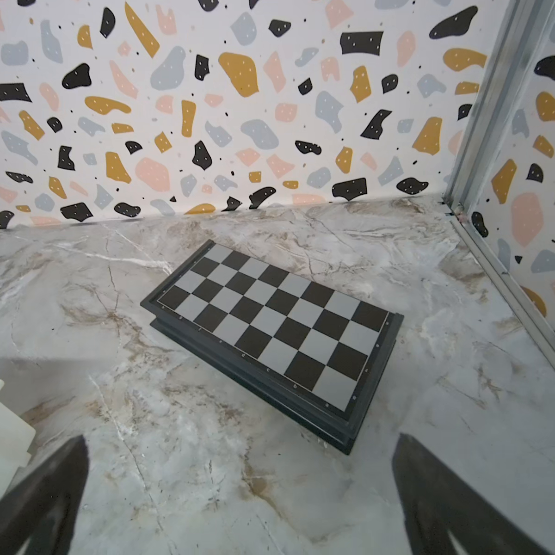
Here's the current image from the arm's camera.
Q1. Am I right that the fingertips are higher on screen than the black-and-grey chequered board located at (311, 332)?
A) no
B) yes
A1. A) no

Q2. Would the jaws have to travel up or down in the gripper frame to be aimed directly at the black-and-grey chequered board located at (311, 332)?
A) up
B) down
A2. B) down

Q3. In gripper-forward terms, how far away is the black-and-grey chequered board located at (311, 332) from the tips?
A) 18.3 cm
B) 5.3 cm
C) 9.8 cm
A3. A) 18.3 cm

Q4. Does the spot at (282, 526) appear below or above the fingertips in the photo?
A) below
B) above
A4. A) below

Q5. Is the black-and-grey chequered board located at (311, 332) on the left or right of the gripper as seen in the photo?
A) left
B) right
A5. B) right

